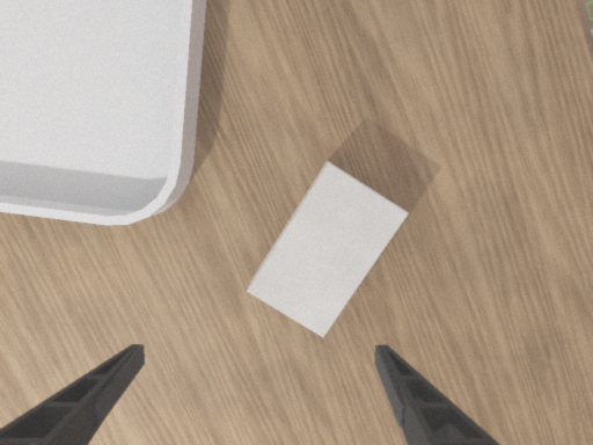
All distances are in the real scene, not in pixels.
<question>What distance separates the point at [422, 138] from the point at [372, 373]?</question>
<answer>about 18 centimetres</answer>
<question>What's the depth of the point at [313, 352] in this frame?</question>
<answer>about 30 centimetres</answer>
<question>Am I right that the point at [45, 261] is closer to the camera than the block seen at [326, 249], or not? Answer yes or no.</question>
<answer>no</answer>
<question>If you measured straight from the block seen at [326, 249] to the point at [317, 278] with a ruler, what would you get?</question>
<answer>about 2 centimetres</answer>
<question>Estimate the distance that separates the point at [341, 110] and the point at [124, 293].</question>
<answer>about 21 centimetres</answer>
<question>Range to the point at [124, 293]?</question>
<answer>about 30 centimetres</answer>
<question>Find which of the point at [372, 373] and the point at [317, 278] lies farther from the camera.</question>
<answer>the point at [372, 373]</answer>
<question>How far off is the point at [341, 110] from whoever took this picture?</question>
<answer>about 27 centimetres</answer>
